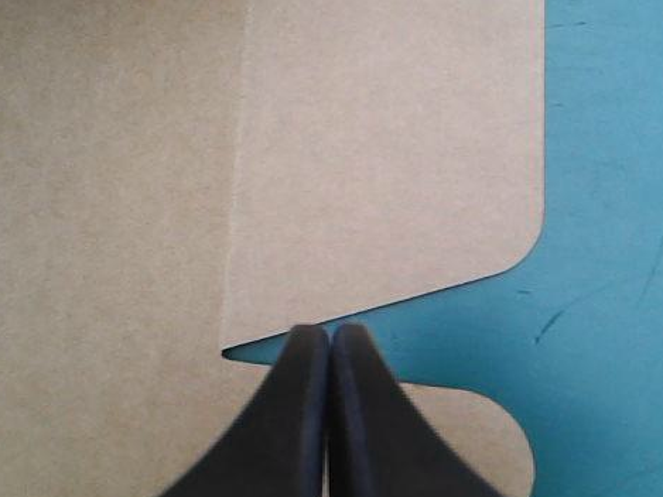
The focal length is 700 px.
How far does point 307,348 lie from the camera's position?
109mm

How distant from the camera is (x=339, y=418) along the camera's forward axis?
0.313ft

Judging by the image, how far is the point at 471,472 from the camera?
80mm

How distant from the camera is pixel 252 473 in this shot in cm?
7.7

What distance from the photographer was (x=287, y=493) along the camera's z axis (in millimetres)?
73

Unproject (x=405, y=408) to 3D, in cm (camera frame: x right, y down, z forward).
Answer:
(0.9, 2.1, 9.3)

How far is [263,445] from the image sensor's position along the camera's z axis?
0.083m

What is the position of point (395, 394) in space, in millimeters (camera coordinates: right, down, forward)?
(9, 20, 96)

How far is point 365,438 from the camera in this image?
0.085 metres

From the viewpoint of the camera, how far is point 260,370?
0.702 feet

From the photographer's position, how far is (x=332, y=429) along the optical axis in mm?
102
